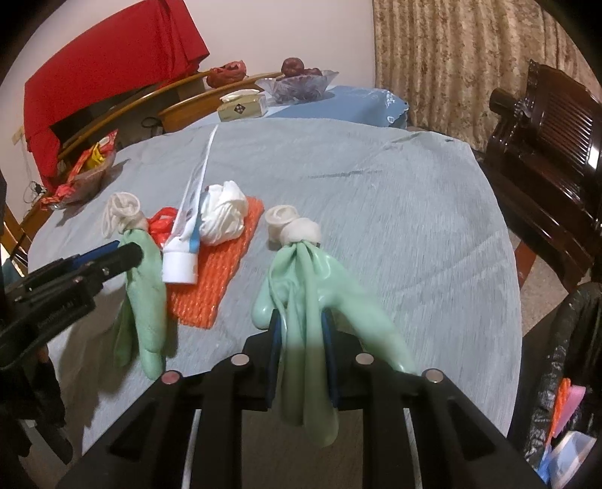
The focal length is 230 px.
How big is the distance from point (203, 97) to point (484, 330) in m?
1.399

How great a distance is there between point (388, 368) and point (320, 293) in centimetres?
5.6

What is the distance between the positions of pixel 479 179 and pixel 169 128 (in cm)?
133.8

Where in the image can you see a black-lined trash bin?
(564, 372)

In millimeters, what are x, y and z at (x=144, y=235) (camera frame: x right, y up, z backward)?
(-131, 18, -161)

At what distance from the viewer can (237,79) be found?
1022 mm

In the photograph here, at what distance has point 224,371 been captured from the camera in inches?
2.68

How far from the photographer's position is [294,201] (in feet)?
0.744

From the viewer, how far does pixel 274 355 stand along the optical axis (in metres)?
0.082

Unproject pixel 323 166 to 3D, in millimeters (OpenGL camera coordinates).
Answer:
(27, 112, -270)

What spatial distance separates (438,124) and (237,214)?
2.194 metres

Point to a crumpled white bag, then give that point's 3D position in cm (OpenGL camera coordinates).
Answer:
(222, 214), at (-5.6, 3.0, -15.7)

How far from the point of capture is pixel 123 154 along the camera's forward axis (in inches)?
24.37

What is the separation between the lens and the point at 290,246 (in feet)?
0.486

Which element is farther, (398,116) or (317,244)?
(398,116)

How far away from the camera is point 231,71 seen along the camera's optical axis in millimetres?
973

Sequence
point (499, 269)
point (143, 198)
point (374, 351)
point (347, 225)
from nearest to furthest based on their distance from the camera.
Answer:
point (374, 351)
point (499, 269)
point (347, 225)
point (143, 198)

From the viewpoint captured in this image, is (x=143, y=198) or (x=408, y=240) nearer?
(x=408, y=240)

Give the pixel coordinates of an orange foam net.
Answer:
[215,275]

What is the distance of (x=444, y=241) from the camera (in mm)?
164
